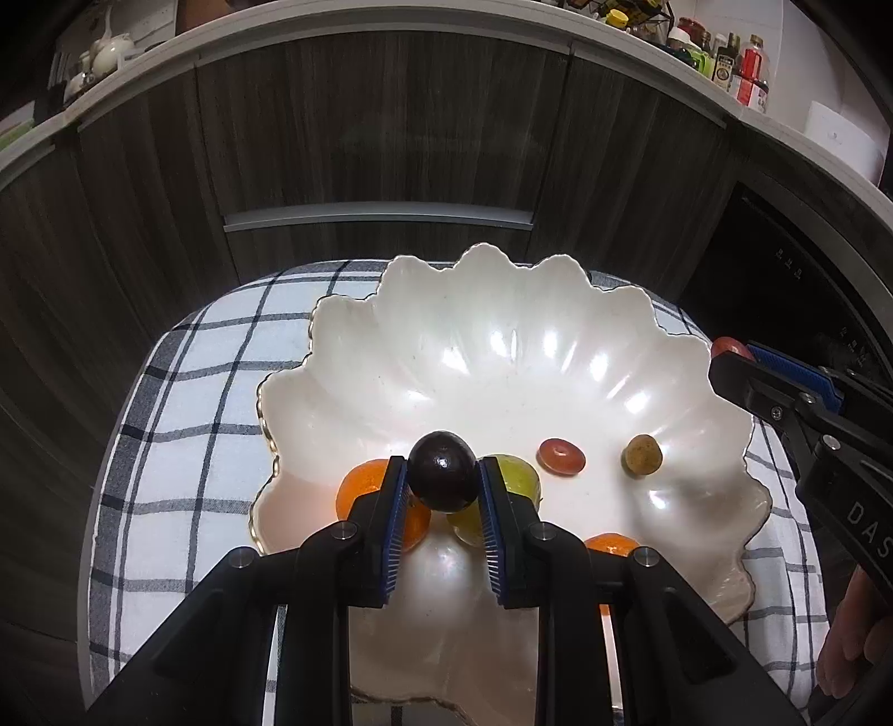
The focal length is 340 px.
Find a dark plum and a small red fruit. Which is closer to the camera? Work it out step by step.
Dark plum: at (441, 471), depth ~ 10.9 cm
Small red fruit: at (561, 455), depth ~ 18.8 cm
Compare the depths: 10.9 < 18.8
Answer: dark plum
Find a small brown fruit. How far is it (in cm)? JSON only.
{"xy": [641, 455], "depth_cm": 18.7}
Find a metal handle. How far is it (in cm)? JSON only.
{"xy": [379, 215], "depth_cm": 54.1}
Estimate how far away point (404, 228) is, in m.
0.57
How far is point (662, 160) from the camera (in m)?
0.44
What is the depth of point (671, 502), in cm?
17.8
